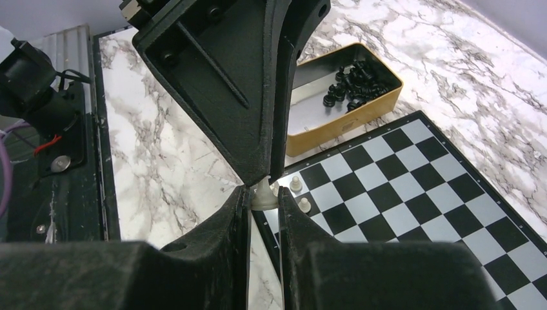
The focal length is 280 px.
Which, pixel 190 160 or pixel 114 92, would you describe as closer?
pixel 190 160

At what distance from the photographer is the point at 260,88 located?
0.431 ft

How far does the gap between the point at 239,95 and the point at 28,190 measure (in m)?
0.458

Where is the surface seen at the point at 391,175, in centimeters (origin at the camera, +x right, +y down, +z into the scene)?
(15.0, 2.4, 36.0)

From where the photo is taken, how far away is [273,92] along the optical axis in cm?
13.2

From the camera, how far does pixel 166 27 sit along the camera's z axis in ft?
0.405

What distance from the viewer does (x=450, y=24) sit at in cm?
52.5

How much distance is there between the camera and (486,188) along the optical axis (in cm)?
34.0

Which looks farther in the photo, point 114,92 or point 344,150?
point 114,92

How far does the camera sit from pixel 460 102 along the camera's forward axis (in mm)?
430

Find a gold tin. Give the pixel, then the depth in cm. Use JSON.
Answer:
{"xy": [351, 90], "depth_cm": 44.1}

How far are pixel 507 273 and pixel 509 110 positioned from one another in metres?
0.253

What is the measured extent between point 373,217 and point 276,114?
237mm

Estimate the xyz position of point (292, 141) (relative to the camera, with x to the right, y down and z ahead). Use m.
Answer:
(0.023, -0.020, 0.374)

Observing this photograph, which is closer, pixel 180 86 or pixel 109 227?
pixel 180 86

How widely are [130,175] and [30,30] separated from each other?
0.467 meters

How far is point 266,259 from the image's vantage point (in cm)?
33.7

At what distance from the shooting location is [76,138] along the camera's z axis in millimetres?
450
